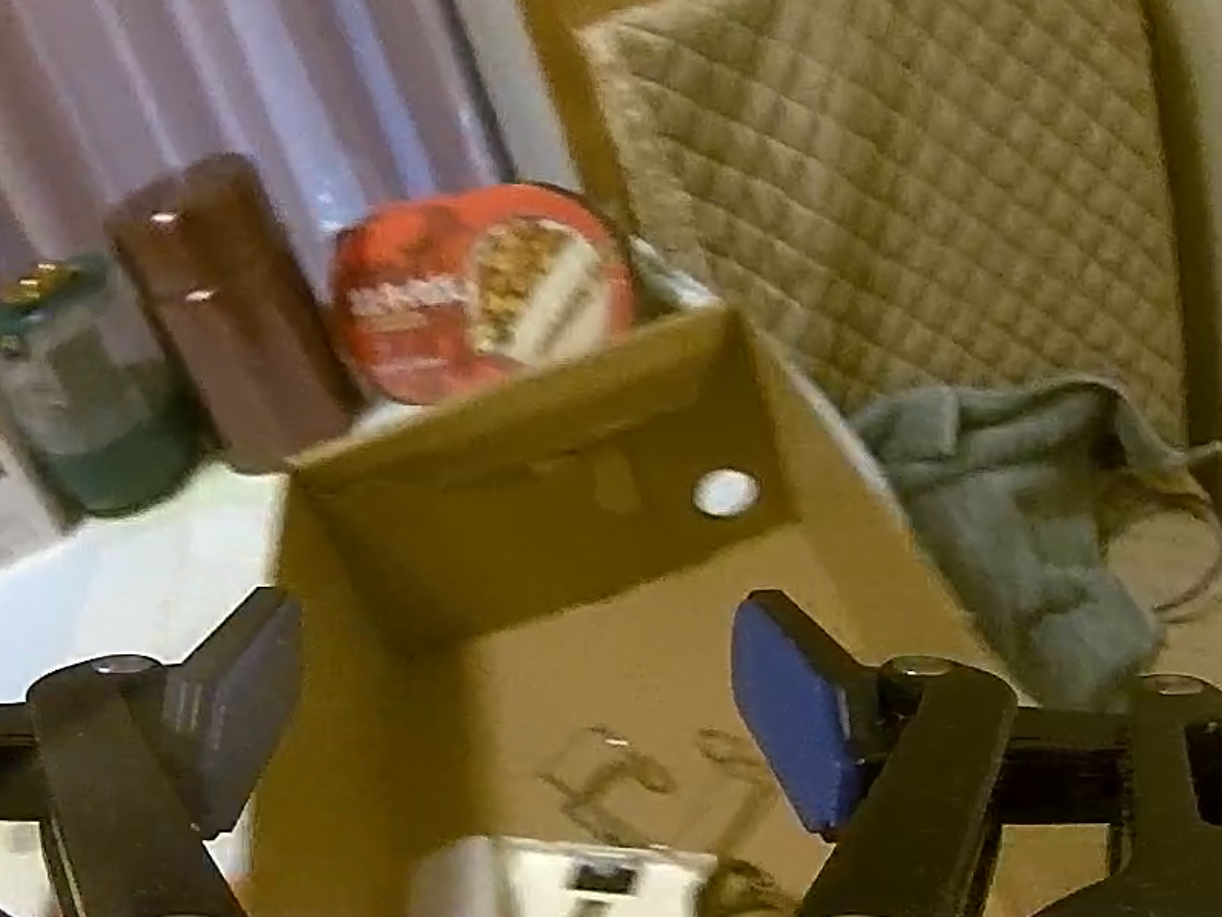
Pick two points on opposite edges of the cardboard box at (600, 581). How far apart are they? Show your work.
True size ≈ 20.2 cm
Edge pixels: (581, 358), (624, 839)
Size in pixels = √((624 - 581)² + (839 - 358)²) = 483 px
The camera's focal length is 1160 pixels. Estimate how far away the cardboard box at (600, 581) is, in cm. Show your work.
Distance from the camera = focal length × true size / size in pixels = 1160 × 20.2 / 483 = 48.5 cm
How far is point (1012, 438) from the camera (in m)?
0.805
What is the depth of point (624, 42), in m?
0.736
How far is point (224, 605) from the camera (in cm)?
64.8
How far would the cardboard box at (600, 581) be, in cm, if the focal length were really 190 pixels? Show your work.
Distance from the camera = focal length × true size / size in pixels = 190 × 20.2 / 483 = 7.9 cm
